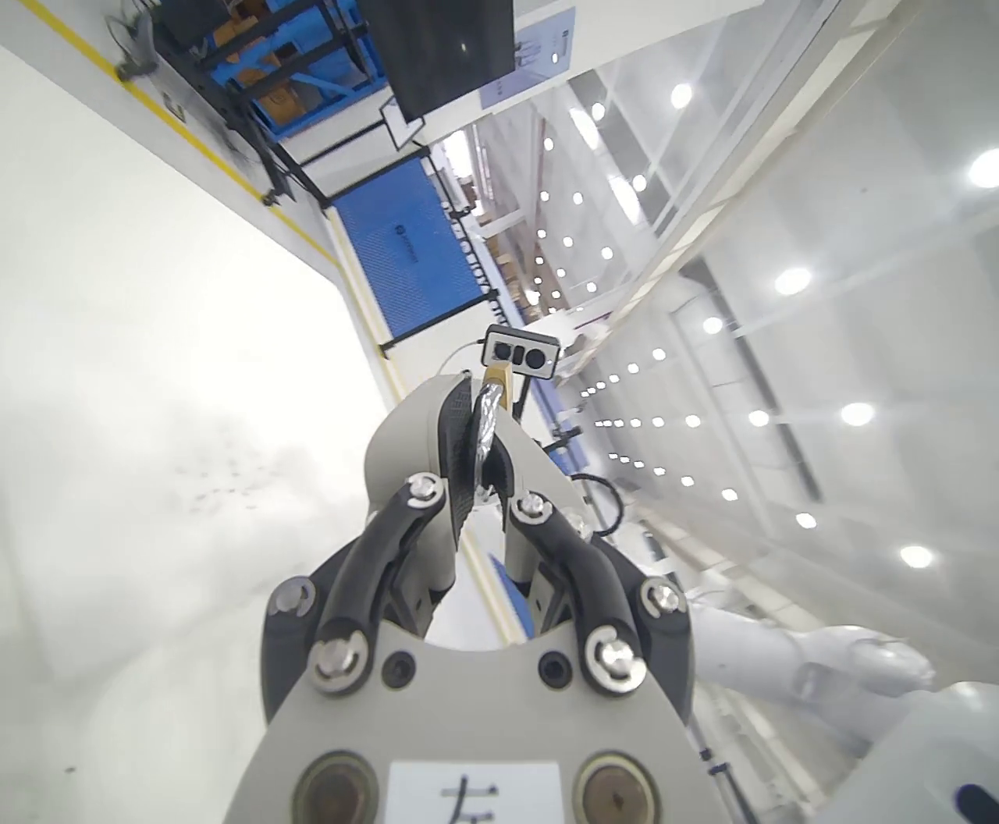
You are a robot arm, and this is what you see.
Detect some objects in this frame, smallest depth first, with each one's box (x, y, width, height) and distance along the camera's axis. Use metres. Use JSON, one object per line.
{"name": "black monitor", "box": [358, 0, 157, 121], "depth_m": 1.964}
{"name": "blue poster", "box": [479, 8, 96, 100], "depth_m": 2.690}
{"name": "blue mesh panel", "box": [334, 159, 148, 178], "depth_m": 3.198}
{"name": "ceiling light", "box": [841, 403, 34, 24], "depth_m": 3.589}
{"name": "ceiling light", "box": [670, 83, 22, 26], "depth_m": 3.785}
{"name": "ceiling light", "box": [774, 268, 38, 28], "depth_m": 3.814}
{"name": "ceiling light", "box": [569, 108, 30, 42], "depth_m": 4.814}

